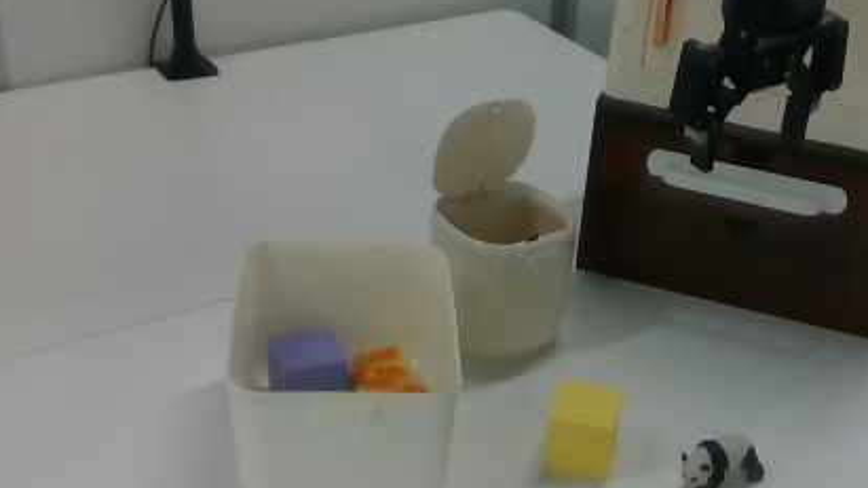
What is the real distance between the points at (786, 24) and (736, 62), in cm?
4.7
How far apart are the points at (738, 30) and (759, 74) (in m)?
0.040
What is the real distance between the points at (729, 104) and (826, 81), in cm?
10.1
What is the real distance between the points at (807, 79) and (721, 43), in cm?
8.4
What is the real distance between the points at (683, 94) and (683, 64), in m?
0.024
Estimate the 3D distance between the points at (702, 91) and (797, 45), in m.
0.088
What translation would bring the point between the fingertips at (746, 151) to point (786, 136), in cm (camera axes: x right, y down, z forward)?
3.6, -1.5, 2.1
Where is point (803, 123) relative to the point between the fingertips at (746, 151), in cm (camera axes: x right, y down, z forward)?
4.5, -2.2, 0.0
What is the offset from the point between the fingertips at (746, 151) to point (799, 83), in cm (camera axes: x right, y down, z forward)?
3.5, -4.7, -3.2
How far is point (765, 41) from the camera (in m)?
0.946
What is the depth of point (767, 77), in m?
0.968
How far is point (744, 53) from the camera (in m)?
0.942
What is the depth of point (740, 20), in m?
0.925
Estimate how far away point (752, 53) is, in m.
0.946
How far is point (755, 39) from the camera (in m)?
0.939
